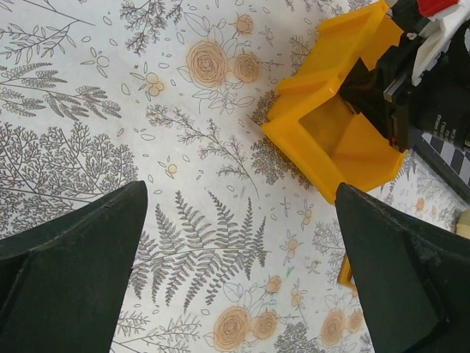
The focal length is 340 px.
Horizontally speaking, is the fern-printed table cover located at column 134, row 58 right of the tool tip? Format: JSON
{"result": false}
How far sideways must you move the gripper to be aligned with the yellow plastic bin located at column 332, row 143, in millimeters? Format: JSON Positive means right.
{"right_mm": 98}
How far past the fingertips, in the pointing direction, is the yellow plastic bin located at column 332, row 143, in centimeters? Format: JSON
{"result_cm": 16.3}
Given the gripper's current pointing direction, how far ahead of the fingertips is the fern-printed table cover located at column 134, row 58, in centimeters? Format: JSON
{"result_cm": 13.0}
